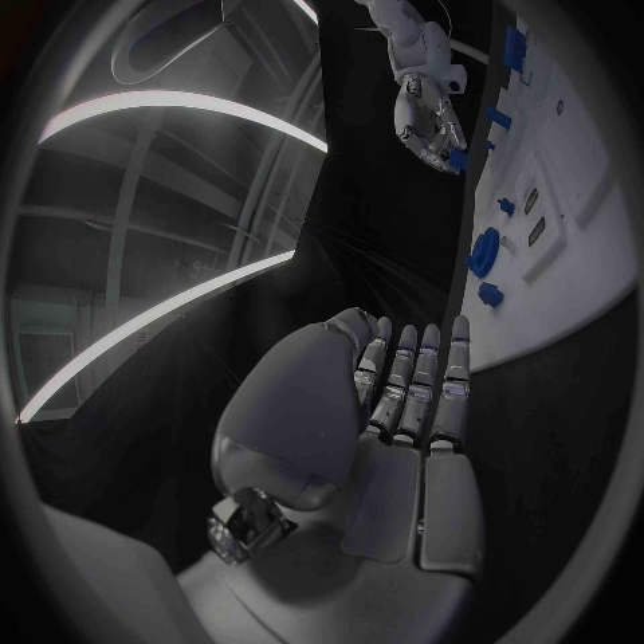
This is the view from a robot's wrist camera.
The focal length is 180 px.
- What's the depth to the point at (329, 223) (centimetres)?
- It's about 157.8 centimetres away.
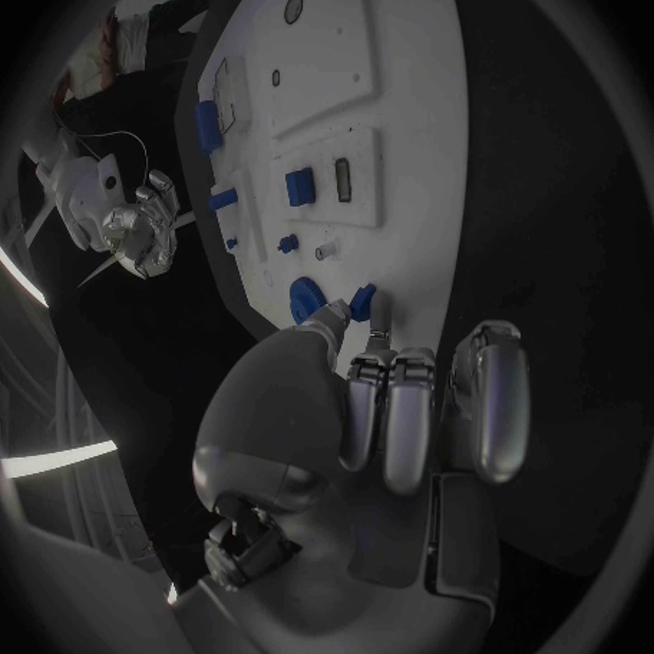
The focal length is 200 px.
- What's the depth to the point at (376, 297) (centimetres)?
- It's about 14.2 centimetres away.
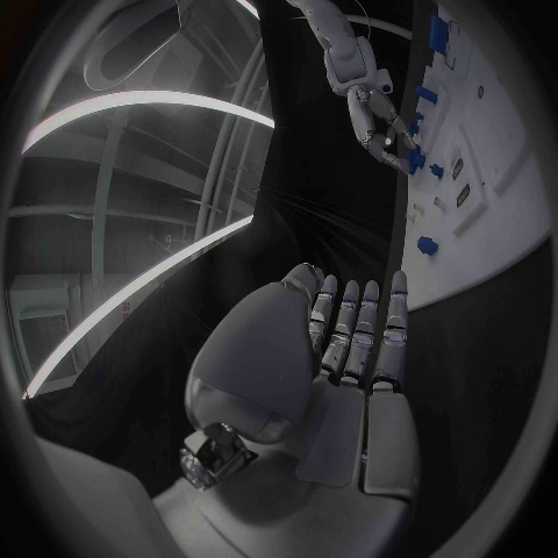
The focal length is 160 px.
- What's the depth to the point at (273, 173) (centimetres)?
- It's about 158.3 centimetres away.
